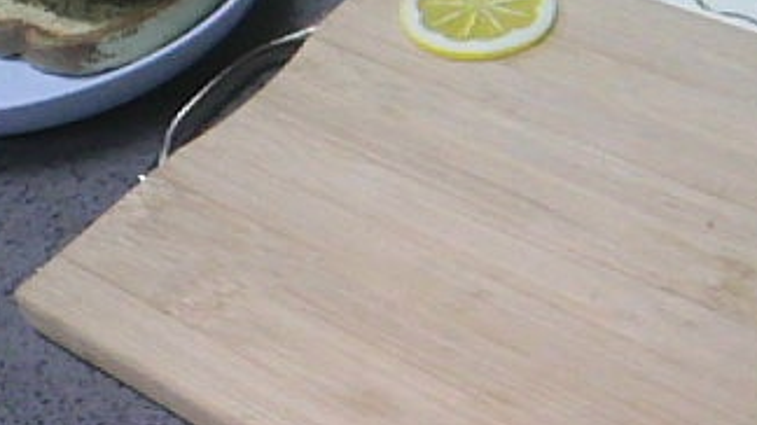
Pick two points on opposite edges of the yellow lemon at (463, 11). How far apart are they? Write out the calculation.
True size ~ 5.8 cm
Edge pixels: (400, 11), (554, 11)
Size in the image = 554 - 400 = 154 px
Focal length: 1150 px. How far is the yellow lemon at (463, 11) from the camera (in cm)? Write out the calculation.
Distance = focal length * true size / size in the image = 1150 * 5.8 / 154 = 43.3 cm
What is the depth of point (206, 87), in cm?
43.9
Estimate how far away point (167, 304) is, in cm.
35.8
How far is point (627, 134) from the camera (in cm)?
39.2
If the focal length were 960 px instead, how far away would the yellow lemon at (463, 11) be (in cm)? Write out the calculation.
Distance = focal length * true size / size in the image = 960 * 5.8 / 154 = 36.2 cm
